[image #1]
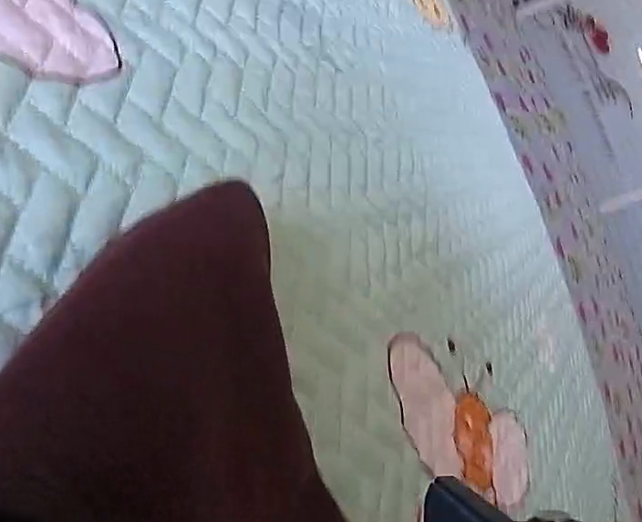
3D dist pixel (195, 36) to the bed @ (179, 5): 12 mm
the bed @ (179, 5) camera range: 213 mm
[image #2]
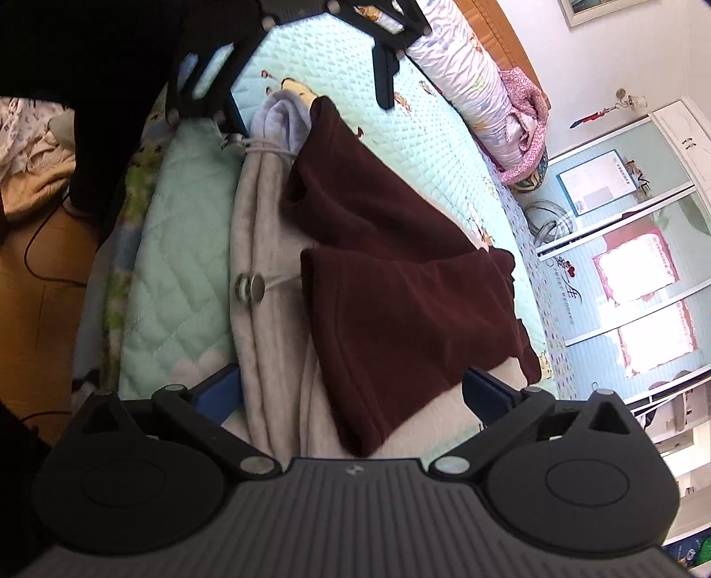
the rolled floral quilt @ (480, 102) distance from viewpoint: 1044 mm
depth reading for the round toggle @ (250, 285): 140 mm
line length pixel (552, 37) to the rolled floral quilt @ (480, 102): 1004 mm
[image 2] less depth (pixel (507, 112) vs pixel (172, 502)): Pixel (172, 502)
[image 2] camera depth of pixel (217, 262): 143 mm
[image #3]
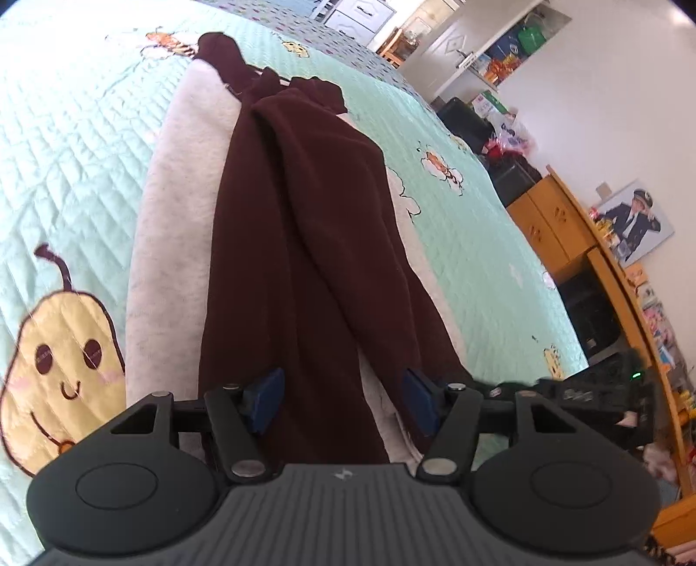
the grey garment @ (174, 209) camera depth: 166 mm
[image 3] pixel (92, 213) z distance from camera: 137 mm
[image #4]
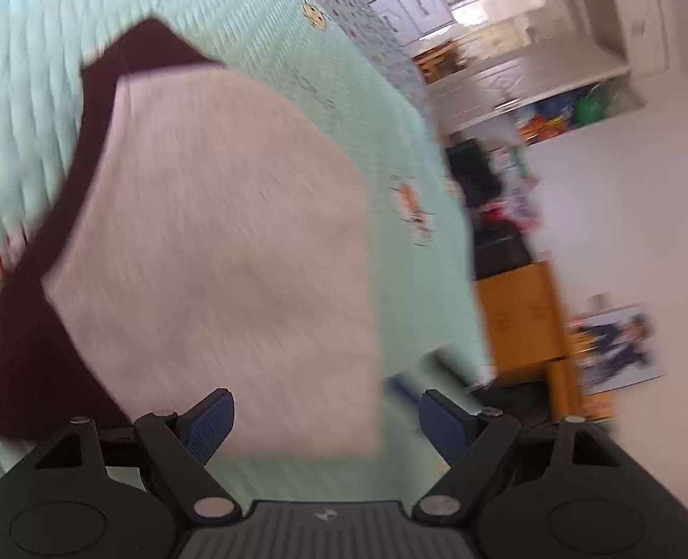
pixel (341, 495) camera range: 259 mm
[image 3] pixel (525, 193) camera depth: 1271 mm
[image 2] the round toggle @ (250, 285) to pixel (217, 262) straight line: 21 mm
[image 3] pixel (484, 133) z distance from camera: 1575 mm
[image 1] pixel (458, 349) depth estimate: 311 mm
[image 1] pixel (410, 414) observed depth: 247 mm
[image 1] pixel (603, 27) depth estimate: 1887 mm
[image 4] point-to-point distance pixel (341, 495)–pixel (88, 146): 290 mm
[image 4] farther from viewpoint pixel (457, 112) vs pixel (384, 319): Pixel (457, 112)
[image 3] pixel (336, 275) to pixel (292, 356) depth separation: 45 mm
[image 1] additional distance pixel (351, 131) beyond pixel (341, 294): 58 mm
